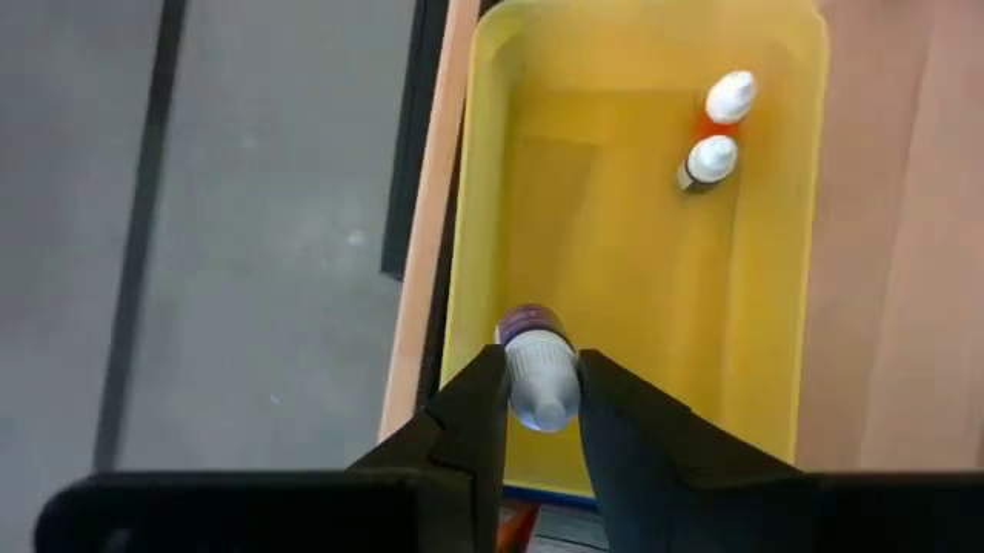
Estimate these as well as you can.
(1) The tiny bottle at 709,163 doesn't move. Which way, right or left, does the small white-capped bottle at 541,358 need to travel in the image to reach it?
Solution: Right
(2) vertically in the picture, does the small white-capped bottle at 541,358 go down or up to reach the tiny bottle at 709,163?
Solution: Up
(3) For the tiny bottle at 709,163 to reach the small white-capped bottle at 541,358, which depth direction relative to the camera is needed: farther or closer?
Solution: Closer
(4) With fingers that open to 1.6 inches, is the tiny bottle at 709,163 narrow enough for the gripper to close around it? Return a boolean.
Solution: True
